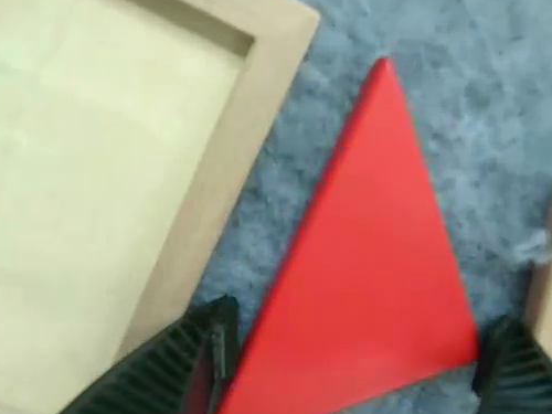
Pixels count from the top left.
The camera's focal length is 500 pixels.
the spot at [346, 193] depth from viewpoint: 0.10 m
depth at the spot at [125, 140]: 0.10 m
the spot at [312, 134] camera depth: 0.11 m
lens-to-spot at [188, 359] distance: 0.10 m
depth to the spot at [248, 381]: 0.11 m
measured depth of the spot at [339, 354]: 0.11 m
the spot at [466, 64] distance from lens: 0.10 m
